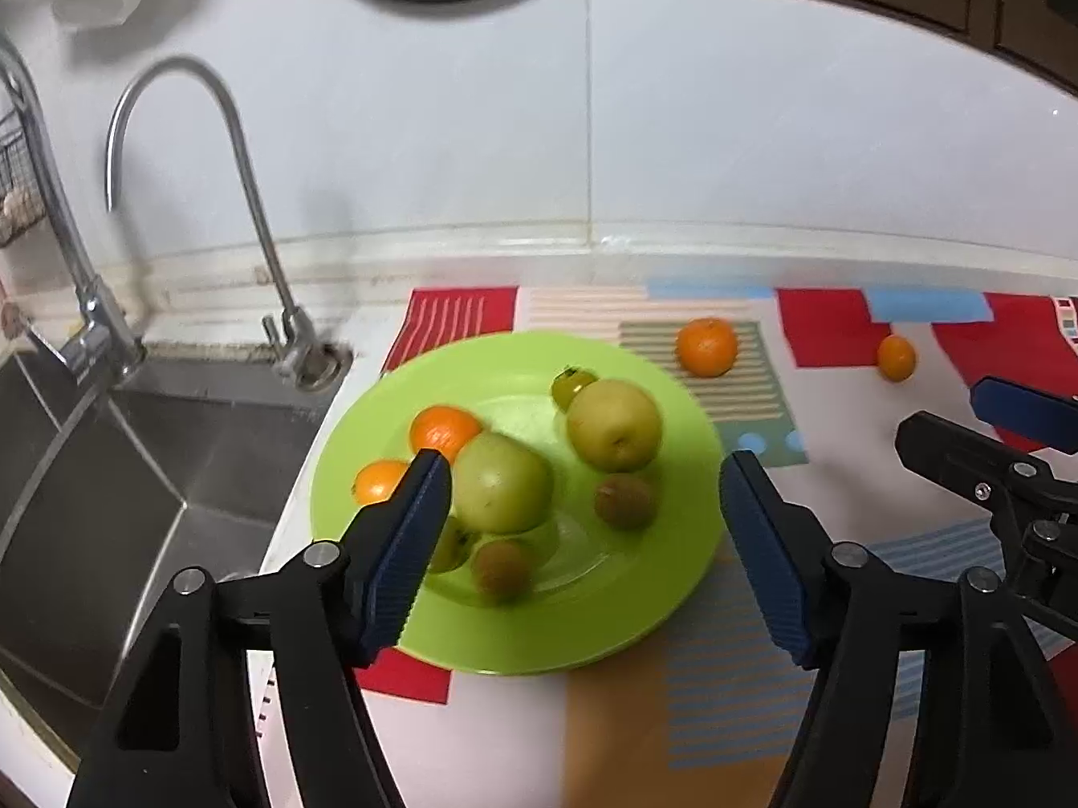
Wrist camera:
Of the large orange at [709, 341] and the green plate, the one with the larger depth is the large orange.
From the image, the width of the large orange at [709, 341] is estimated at 0.041 m.
